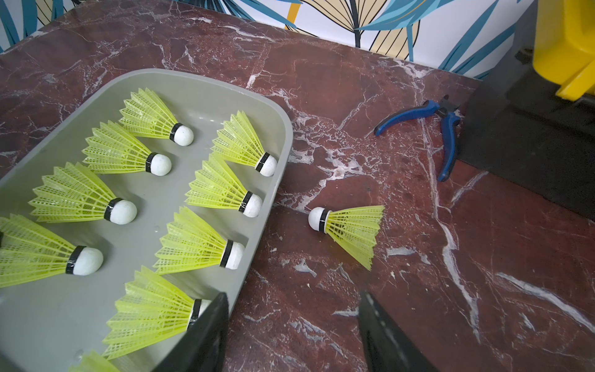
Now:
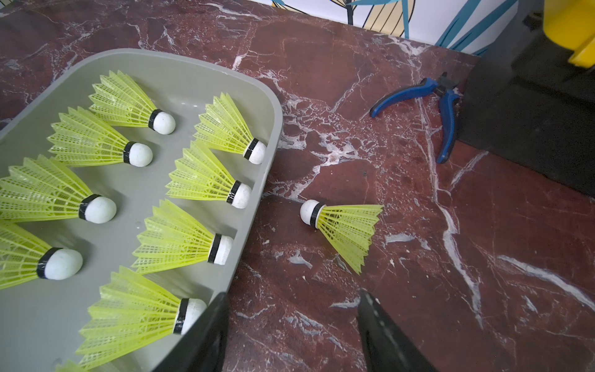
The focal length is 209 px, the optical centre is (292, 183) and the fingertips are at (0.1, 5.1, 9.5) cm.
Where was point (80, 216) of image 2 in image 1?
[105, 218]
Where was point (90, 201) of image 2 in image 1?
[114, 204]
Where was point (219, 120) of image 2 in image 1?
[234, 135]
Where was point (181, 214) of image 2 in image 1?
[197, 220]
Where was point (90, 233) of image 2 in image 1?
[110, 234]
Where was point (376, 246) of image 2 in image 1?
[378, 259]
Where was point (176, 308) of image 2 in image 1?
[190, 308]
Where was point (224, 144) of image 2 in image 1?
[238, 157]
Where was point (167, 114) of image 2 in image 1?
[186, 128]
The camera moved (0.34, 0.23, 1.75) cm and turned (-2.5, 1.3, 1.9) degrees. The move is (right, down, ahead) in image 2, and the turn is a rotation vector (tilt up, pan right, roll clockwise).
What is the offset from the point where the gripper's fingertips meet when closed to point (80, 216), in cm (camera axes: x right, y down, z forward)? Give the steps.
Match in image 1: (105, 218)
Lens distortion: small
Without the rotation = (105, 218) rotated by (2.5, -1.3, -1.9) degrees = (99, 216)
Shift in x = 99 − 80 = 19 px
Pixels from centre = 99 − 292 = -193 px
Depth = (focal length × move right − pixels from centre × move ahead) / shift = (209 × 0.34 − (-193) × 1.75) / 19 = (71.06 − (-337.75)) / 19 = 408.81 / 19 = 21.5 cm
Right of the camera ≈ -21.9 cm
Down from the camera ≈ 3.2 cm
Offset = (right, down, depth) − fingertips = (-21.9, 3.2, 21.5) − (0.1, 5.1, 9.5) = (-22.0, -1.9, 12.0) cm
Would closing now pinch that exact spot? no
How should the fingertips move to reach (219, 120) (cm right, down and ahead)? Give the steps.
Match in image 1: (234, 135)
Lens distortion: small
Without the rotation = (234, 135) rotated by (2.5, -1.3, -1.9) degrees = (226, 127)
Shift in x = 226 − 219 = 7 px, too small to triangulate
Depth by eye ≈ 22.7 cm
Right of the camera ≈ -7.9 cm
Down from the camera ≈ -6.4 cm
Offset = (right, down, depth) − fingertips = (-7.9, -6.4, 22.7) − (0.1, 5.1, 9.5) = (-8.0, -11.5, 13.2) cm
Would closing now pinch that exact spot? no
